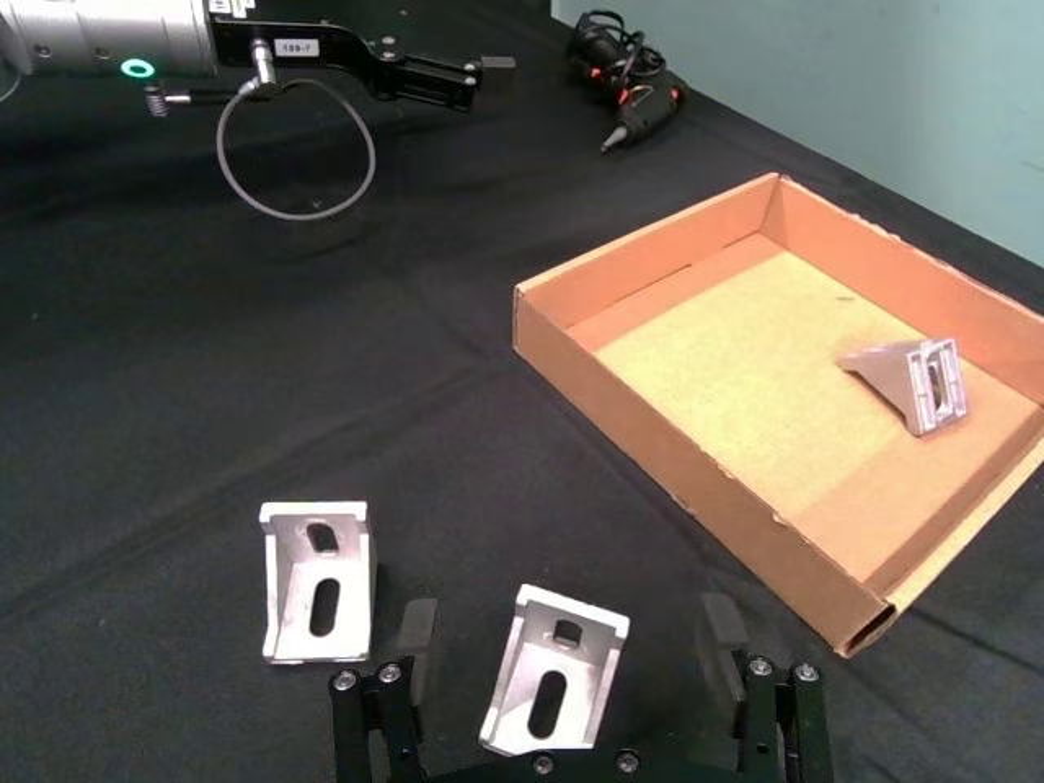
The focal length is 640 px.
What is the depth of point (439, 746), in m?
0.208
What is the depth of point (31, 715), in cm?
20.6
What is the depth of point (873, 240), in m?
0.359
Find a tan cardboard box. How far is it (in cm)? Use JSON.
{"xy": [685, 473], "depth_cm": 26.0}
